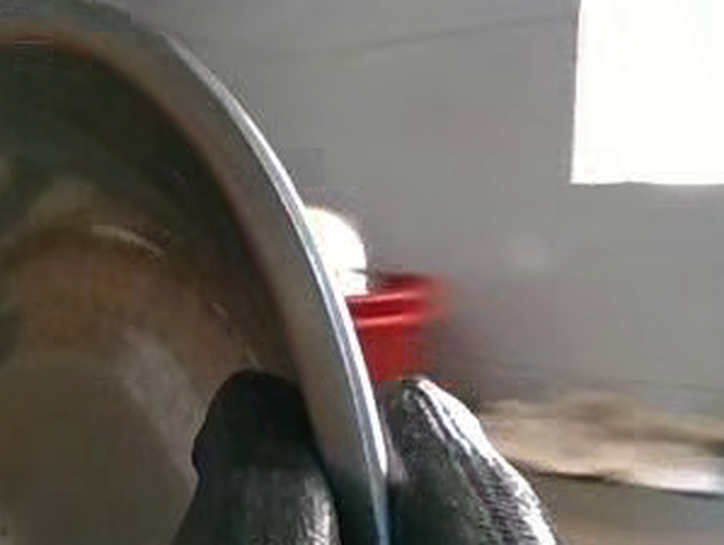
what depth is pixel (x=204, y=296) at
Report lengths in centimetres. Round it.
About 13 cm from the camera.

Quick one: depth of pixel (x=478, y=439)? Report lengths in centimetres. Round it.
That's 8 cm.

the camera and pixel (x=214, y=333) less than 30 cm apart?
Yep.

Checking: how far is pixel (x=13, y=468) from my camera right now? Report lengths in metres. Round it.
About 0.16 m from the camera.

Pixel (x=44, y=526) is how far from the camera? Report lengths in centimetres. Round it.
Depth: 15 cm.

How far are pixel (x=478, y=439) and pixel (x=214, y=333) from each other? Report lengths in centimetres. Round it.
6 cm or so.

